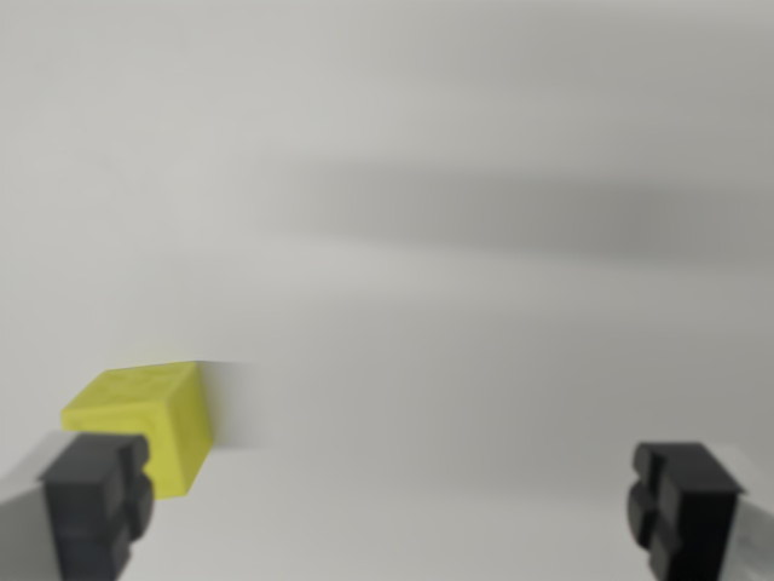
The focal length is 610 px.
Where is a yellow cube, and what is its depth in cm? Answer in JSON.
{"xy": [154, 402], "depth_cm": 29.4}
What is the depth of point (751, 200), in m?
0.327
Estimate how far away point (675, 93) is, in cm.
31.5
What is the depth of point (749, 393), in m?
0.351
